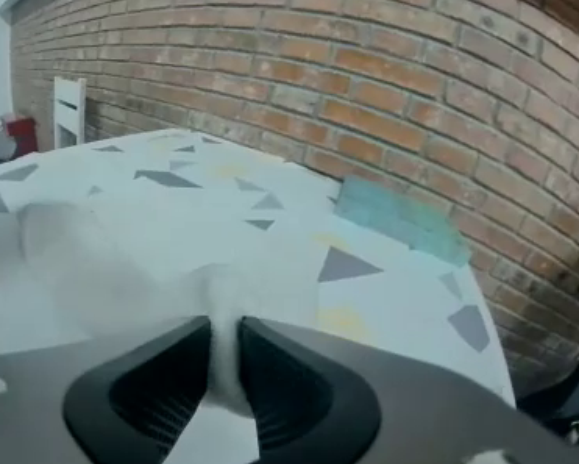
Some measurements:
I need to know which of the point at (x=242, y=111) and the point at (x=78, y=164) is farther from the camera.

point at (x=242, y=111)

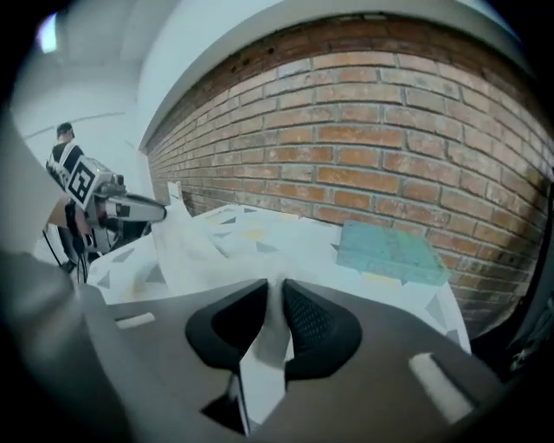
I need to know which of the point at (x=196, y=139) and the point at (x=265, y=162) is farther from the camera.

point at (x=196, y=139)

